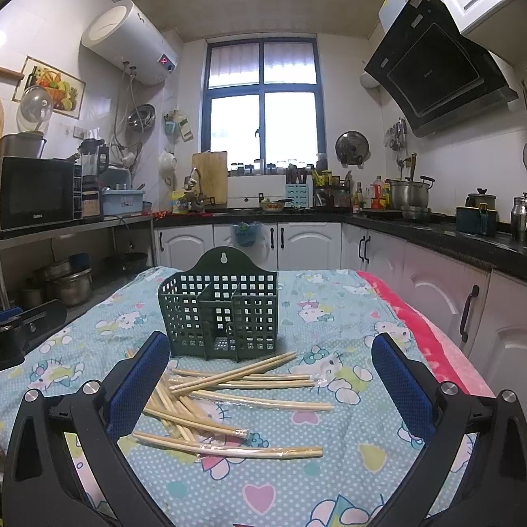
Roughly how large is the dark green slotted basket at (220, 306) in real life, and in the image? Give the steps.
True span ≈ 17.8 cm
Opposite edges: (217, 247), (217, 358)
Span in pixels = 358 - 247 = 111 px
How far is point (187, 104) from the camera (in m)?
1.888
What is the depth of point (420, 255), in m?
0.631
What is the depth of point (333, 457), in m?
0.184
